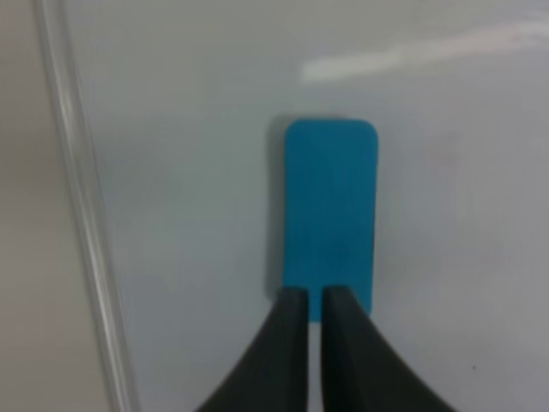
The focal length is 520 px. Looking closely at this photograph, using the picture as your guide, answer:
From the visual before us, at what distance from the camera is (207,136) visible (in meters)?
0.29

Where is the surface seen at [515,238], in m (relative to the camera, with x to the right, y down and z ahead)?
(0.123, 0.018, 0.267)

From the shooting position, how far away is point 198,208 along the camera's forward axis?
0.964ft

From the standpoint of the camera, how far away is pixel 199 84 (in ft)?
0.94

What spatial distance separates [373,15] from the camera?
0.27m

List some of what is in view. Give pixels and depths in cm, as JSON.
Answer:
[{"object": "whiteboard", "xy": [190, 172], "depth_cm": 29.4}, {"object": "eraser", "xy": [330, 207], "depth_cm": 26.1}]

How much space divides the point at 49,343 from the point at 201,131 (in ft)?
0.49

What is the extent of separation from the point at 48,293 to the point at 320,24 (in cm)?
21.3

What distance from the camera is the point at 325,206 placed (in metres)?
0.26

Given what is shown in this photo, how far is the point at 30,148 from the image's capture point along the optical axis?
30.6 centimetres

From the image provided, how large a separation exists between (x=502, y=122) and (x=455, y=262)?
0.07 meters

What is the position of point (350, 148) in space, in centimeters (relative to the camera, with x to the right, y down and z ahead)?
(3.8, -2.7, 26.0)

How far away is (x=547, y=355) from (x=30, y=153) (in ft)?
0.99

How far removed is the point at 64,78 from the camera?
0.991 feet

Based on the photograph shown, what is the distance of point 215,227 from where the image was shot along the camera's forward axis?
11.50 inches
